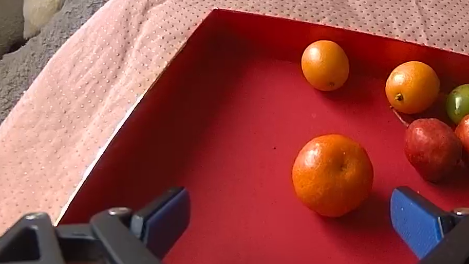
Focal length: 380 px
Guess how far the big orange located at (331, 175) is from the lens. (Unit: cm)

I'd estimate 16.9 centimetres.

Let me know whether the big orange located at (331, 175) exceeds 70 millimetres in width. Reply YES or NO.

NO

